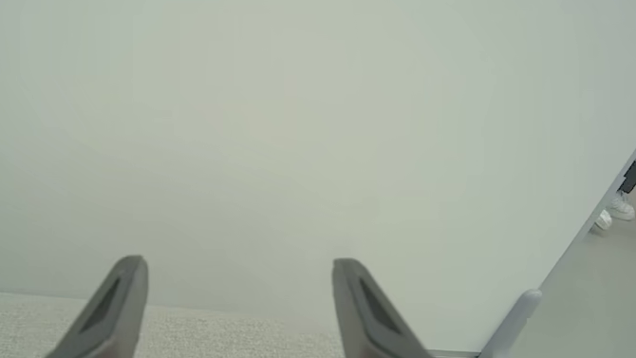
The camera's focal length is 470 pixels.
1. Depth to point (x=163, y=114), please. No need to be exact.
From the viewpoint of this photo, point (x=163, y=114) is 22 inches away.
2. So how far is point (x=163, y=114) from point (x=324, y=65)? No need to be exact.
A straight line from point (x=163, y=114) to point (x=324, y=65) would be 8 inches long.
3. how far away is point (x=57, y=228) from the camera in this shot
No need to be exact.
The distance between the camera and point (x=57, y=228) comes out to 22 inches.
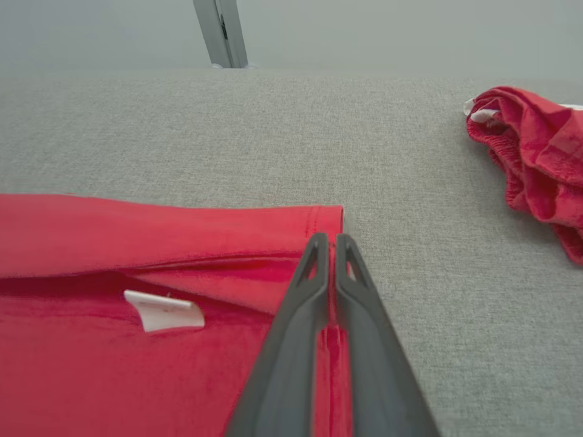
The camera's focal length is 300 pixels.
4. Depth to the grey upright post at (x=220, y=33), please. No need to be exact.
From the viewpoint of this photo, the grey upright post at (x=220, y=33) is 23 inches away.
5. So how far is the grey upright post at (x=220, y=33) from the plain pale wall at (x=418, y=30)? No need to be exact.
A straight line from the grey upright post at (x=220, y=33) to the plain pale wall at (x=418, y=30) would be 15 inches long.
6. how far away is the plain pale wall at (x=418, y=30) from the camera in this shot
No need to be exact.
The distance between the camera and the plain pale wall at (x=418, y=30) comes out to 21 inches.
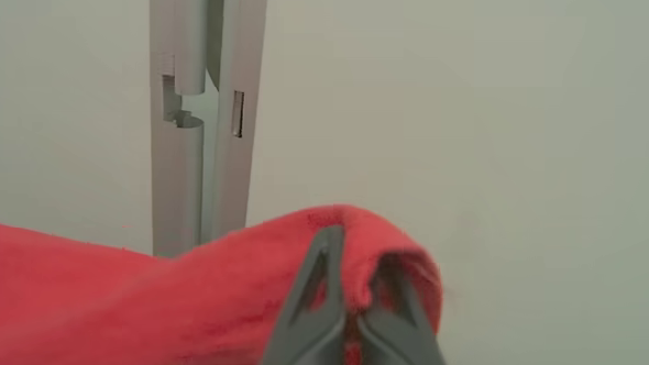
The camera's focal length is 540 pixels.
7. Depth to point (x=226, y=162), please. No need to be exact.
From the viewpoint of this photo, point (x=226, y=162) is 17 inches away.
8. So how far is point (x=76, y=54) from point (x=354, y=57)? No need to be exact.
A straight line from point (x=76, y=54) to point (x=354, y=57) would be 8 inches long.
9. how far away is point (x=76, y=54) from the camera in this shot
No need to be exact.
The distance between the camera and point (x=76, y=54) comes out to 16 inches.
